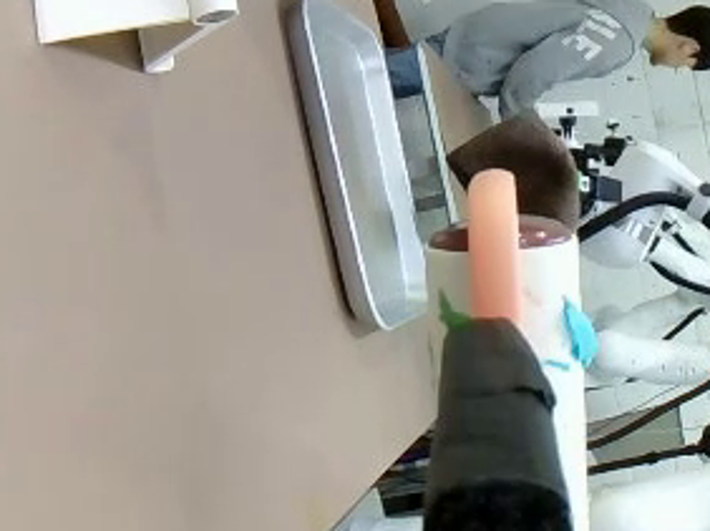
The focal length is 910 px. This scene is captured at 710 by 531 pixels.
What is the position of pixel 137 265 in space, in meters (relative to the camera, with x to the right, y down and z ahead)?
(-0.128, -0.002, 0.527)

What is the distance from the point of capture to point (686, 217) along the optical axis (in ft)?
3.875

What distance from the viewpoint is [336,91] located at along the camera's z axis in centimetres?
101.5

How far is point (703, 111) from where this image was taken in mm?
3943

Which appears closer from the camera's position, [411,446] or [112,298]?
[112,298]

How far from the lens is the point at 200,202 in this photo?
0.625m

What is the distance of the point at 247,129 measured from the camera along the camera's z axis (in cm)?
73.8

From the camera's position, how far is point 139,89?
0.573 meters

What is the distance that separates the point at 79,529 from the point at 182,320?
7.04 inches

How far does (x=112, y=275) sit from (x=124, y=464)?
0.105 meters

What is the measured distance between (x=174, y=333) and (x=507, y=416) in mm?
451

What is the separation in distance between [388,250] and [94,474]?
2.229ft

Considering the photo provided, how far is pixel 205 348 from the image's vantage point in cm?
58.9

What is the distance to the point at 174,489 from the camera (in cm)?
51.1

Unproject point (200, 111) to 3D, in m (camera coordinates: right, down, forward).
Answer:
(-0.115, -0.113, 0.657)
